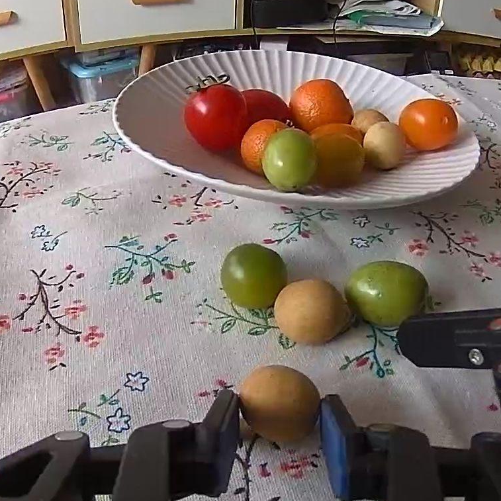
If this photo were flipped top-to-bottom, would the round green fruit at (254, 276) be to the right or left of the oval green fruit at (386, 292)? left
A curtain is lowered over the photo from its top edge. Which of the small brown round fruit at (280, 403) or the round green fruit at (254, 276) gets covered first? the round green fruit
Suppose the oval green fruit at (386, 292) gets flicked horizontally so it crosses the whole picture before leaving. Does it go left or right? left
